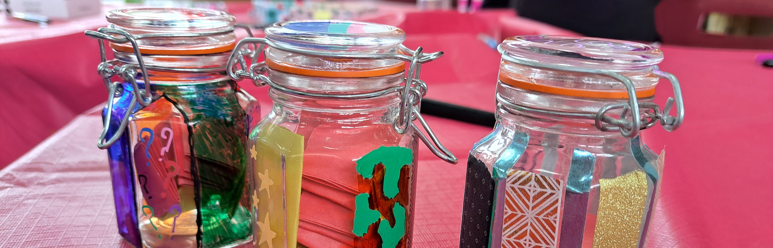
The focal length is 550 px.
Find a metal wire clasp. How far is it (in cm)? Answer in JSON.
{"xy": [404, 91], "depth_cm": 18.7}
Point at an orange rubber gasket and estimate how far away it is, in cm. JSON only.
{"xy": [573, 90], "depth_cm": 16.6}
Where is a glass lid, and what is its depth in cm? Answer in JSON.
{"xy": [583, 51], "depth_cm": 16.7}
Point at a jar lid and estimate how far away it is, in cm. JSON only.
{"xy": [584, 59], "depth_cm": 16.5}
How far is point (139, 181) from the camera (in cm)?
22.5
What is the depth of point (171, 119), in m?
0.22
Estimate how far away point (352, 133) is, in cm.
19.2
